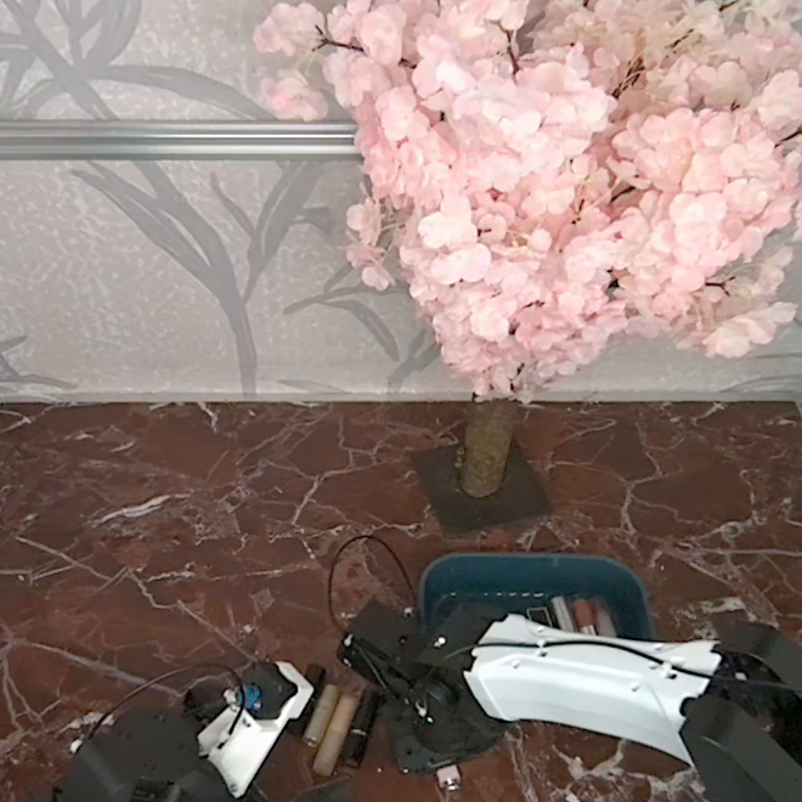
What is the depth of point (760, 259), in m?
0.743
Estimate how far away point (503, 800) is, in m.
0.883
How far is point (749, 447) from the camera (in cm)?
118.5
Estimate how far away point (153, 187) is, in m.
1.029
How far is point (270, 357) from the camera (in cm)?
122.4
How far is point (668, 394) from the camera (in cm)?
126.9
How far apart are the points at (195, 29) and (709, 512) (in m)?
0.804
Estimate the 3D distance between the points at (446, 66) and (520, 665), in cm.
39.4
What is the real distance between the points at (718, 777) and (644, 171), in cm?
45.0
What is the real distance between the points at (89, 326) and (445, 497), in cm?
52.2
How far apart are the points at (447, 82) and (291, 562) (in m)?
0.632
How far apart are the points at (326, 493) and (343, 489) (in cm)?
2.3
